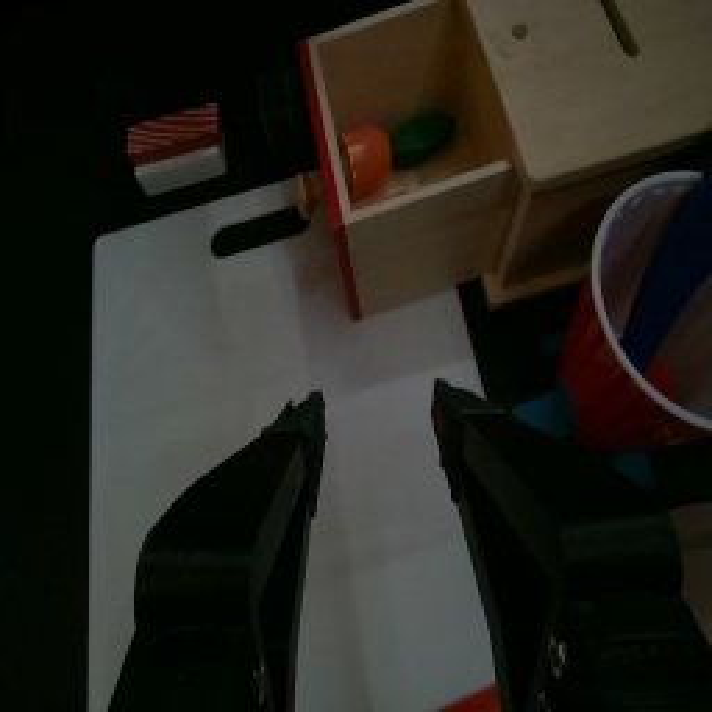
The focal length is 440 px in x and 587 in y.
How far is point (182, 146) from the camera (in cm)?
35.3
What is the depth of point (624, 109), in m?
0.229
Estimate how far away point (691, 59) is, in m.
0.232
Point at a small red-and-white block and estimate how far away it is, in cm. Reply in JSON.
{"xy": [182, 148], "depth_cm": 35.4}
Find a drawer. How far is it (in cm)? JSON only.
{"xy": [440, 223], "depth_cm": 26.0}
